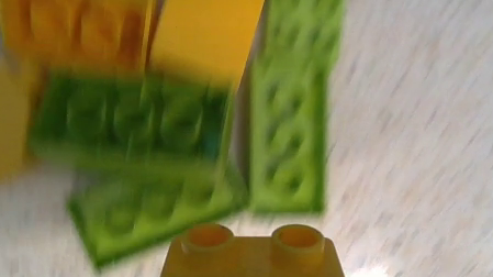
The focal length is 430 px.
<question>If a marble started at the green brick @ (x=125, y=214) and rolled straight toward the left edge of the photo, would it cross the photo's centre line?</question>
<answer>no</answer>
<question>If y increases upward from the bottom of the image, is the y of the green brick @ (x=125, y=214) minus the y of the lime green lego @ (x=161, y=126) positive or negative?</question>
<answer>negative</answer>
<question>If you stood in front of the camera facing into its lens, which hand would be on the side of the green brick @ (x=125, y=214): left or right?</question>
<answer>right</answer>
